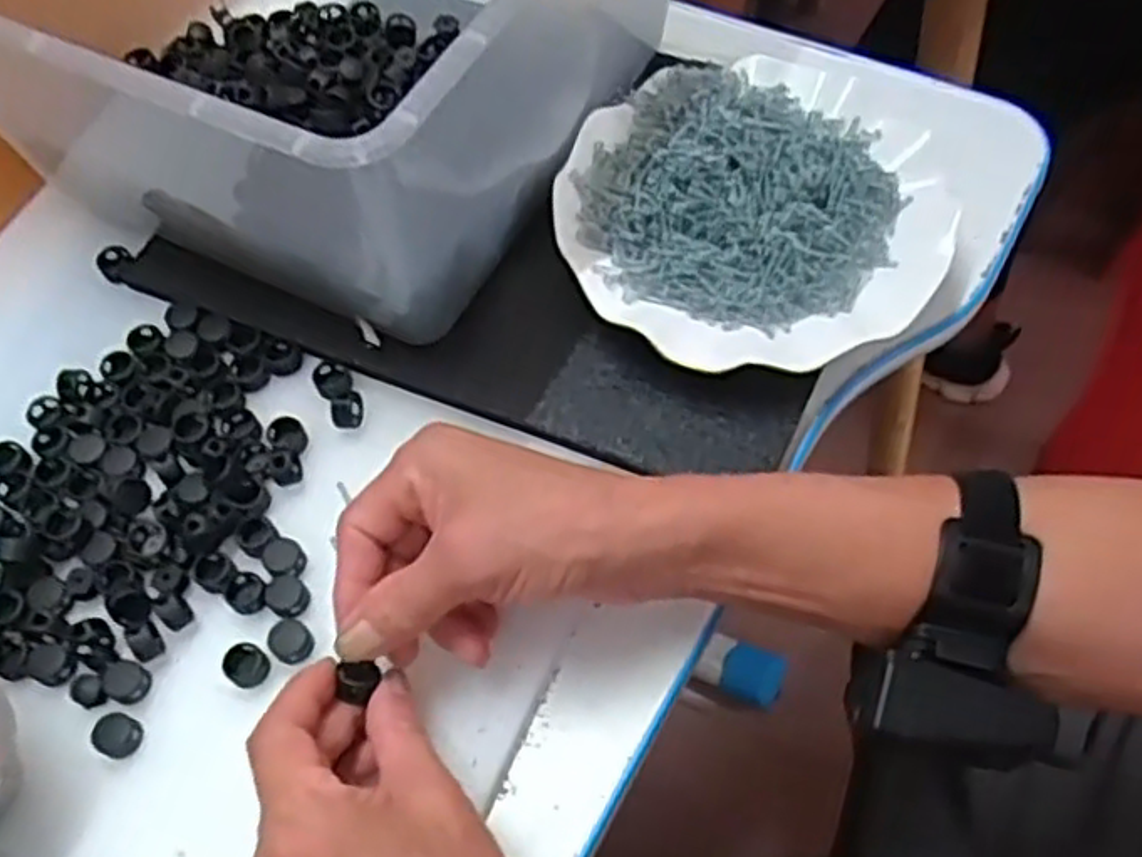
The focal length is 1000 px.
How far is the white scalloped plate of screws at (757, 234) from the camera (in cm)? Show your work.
Edges: (552, 215), (959, 215)
Real span ≈ 19.4 cm
Span in the image = 959 - 552 = 407 px
Depth = focal length × real span / span in the image = 1000 × 19.4 / 407 = 47.7 cm
